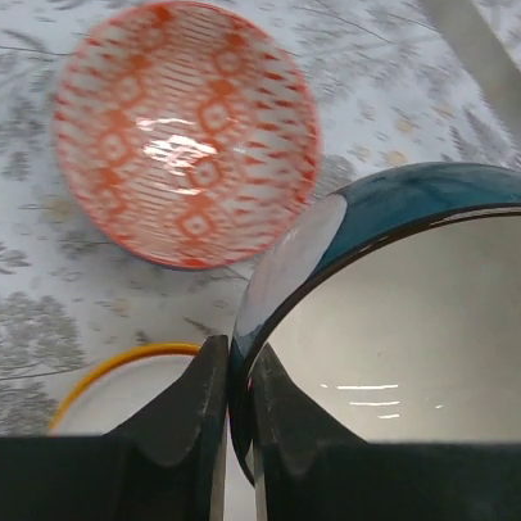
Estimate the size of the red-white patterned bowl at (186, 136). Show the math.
Real size ≈ 11.6 cm
Opposite edges: (186, 1), (186, 267)
Apparent size = 267 - 1 = 266 px
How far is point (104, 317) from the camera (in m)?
0.296
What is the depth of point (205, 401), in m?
0.095
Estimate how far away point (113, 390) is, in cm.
23.2
